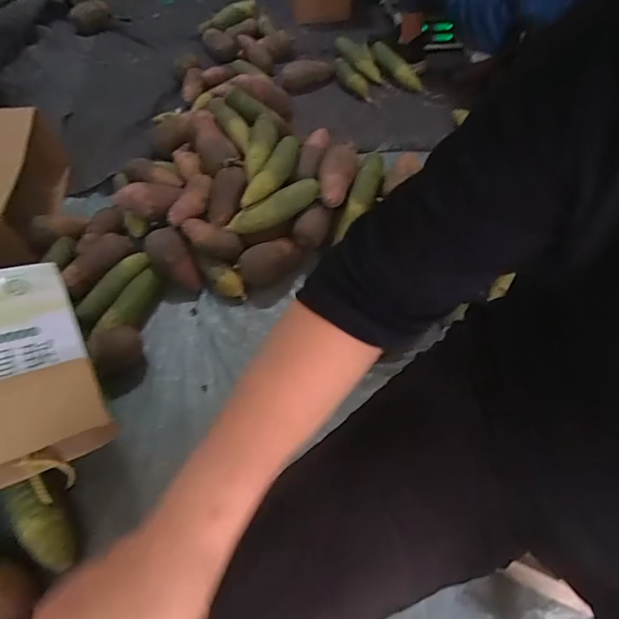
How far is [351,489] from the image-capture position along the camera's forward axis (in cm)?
35.1

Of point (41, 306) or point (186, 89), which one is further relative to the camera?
point (186, 89)

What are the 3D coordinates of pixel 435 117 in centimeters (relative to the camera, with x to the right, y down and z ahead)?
(35.7, -54.7, 113.8)

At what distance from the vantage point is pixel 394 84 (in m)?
1.261

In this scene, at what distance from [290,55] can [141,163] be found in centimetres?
81.6

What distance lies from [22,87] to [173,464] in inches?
51.83

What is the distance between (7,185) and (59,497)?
2.026 feet

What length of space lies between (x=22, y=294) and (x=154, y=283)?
0.835 ft

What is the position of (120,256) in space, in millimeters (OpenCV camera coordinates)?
(-400, -114, 873)

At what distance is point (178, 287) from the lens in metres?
0.820

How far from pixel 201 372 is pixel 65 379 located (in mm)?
254

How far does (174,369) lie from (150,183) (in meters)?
0.406

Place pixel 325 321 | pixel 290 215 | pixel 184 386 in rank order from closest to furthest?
pixel 325 321
pixel 184 386
pixel 290 215

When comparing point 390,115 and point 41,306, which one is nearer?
point 41,306

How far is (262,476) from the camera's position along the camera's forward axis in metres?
0.249

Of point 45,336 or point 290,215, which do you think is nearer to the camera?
point 45,336

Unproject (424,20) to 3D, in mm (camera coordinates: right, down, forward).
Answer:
(363, -916, 1251)

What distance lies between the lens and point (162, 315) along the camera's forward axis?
0.820 m

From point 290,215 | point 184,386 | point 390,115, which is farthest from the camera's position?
point 390,115

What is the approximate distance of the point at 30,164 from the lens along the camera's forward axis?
105.6 centimetres

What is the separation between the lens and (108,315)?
790mm

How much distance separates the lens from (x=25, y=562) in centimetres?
57.1

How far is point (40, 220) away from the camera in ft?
2.883
